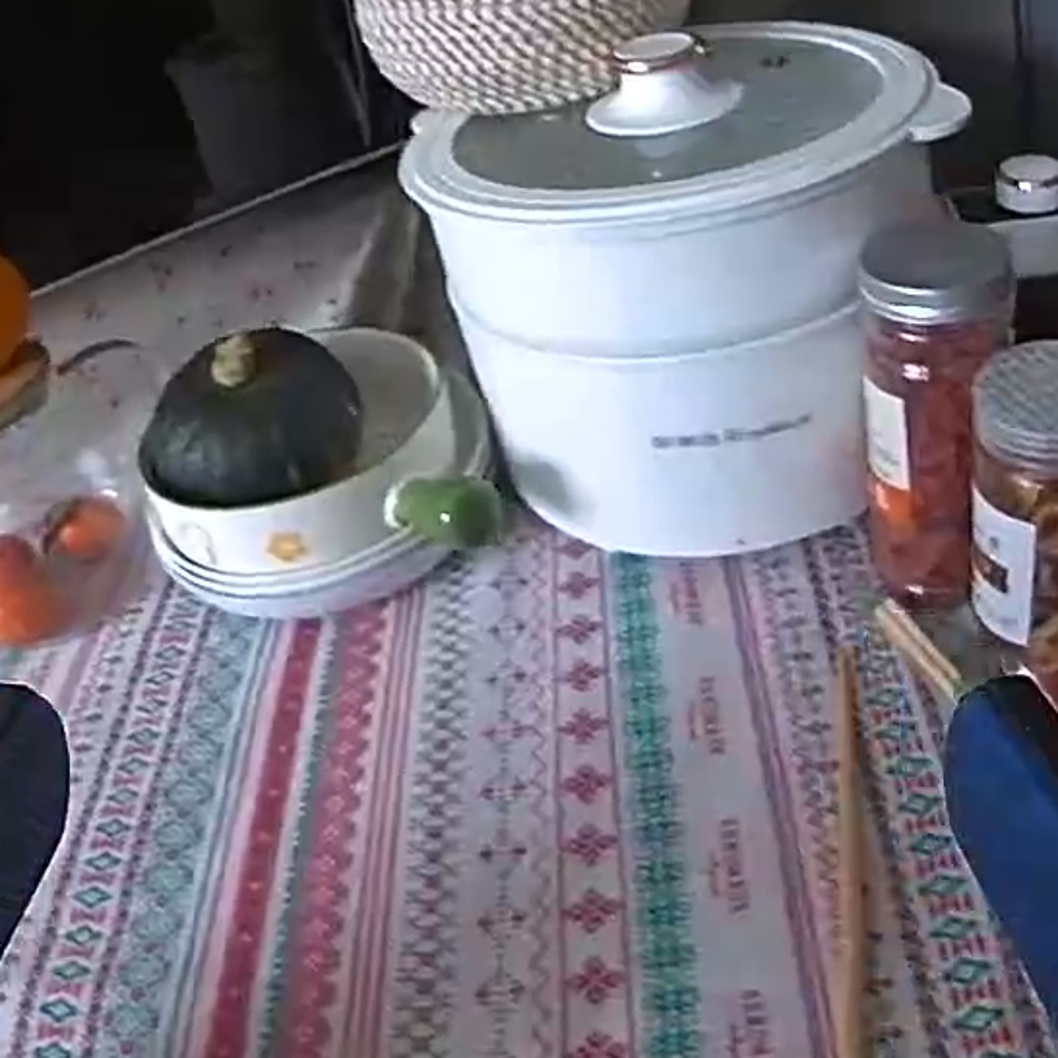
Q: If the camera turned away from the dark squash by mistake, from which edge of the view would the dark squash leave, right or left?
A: Left
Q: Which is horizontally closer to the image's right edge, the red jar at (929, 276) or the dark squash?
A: The red jar
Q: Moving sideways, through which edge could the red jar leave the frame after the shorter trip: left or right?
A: Right
